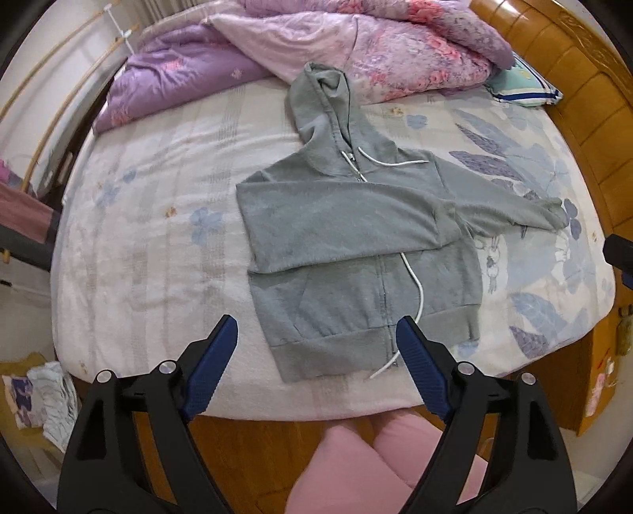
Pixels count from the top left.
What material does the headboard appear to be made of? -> Wood
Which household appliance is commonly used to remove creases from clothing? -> An iron
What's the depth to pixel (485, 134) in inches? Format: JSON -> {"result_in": 20.5}
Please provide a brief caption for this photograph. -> Garment laid out for folding
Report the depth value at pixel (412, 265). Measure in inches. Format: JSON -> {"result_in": 16.8}
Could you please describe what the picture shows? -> A grey hooded top with one sleeve folded across its front lies on a bed with a pale patterned sheet, with two dark gripper arms in the foreground and a floral purple and pink quilt at the far side.
